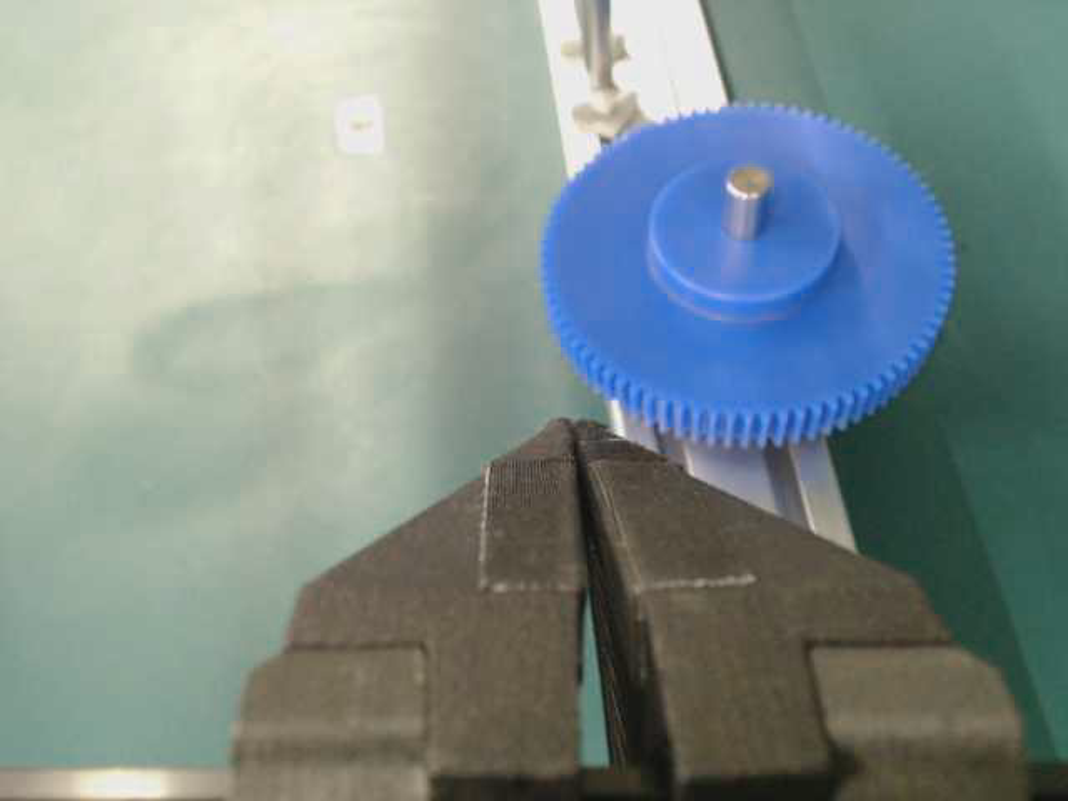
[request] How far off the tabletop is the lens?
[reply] The camera is 12.7 inches above the tabletop.
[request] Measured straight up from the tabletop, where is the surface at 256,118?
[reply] Relative to the tabletop, the height of the surface at 256,118 is 0.0 inches.
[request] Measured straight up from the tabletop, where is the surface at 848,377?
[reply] The surface at 848,377 is 2.2 inches above the tabletop.
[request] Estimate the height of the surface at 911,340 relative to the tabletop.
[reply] Relative to the tabletop, the height of the surface at 911,340 is 2.2 inches.
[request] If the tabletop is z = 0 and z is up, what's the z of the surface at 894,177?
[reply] Relative to the tabletop, the height of the surface at 894,177 is 2.2 inches.
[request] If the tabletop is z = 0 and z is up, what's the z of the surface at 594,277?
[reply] Measured up from the tabletop, the surface at 594,277 is at 2.2 inches.
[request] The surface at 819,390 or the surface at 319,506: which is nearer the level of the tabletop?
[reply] The one that's lower is the surface at 319,506.
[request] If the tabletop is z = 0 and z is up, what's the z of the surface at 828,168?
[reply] The surface at 828,168 is 2.2 inches above the tabletop.
